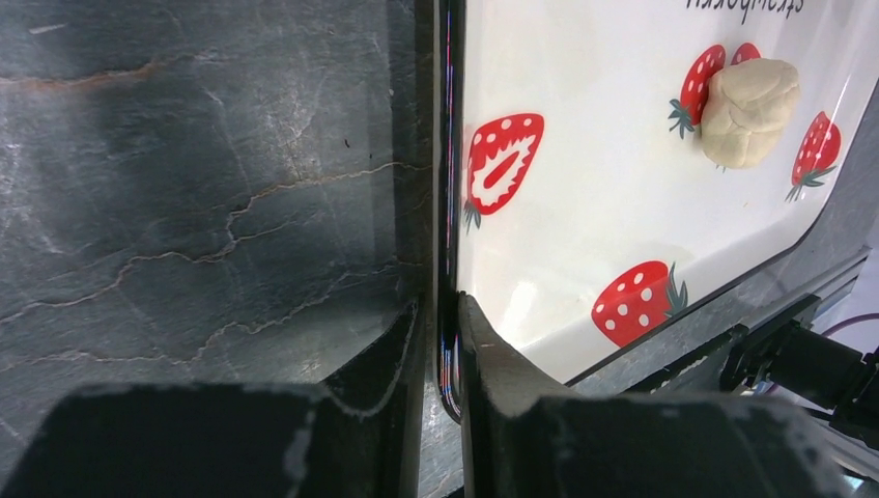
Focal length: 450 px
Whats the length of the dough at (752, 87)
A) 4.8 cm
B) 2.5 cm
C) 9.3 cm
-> A
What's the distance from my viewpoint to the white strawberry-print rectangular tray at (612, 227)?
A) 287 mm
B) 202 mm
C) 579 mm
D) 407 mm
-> B
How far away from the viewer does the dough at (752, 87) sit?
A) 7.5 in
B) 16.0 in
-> A
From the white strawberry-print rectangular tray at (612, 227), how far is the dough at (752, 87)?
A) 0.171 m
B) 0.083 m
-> B
